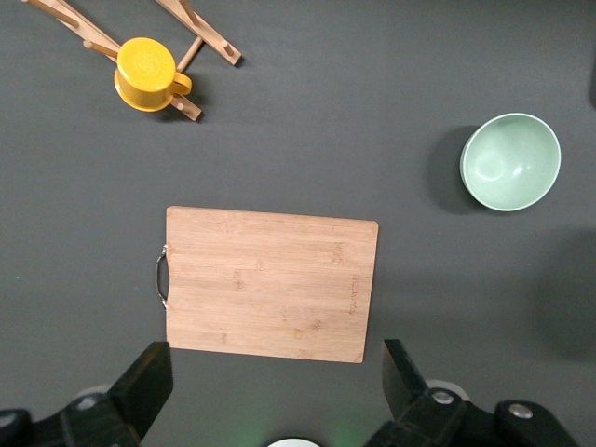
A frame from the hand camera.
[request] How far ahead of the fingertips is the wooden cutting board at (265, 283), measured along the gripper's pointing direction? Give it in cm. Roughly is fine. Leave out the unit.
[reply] 41
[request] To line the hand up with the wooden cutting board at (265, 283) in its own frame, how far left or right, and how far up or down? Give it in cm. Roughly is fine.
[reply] left by 5, down by 6
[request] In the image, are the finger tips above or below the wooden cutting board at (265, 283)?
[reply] below
